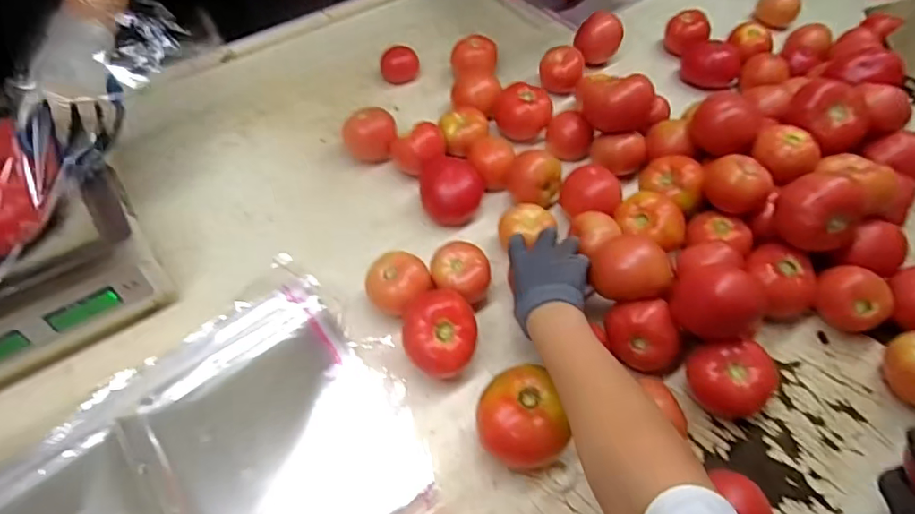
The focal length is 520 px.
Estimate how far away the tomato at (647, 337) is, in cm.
58.3
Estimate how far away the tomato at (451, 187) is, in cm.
71.3
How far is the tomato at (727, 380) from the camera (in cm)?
56.4
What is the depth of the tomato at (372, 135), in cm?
77.1
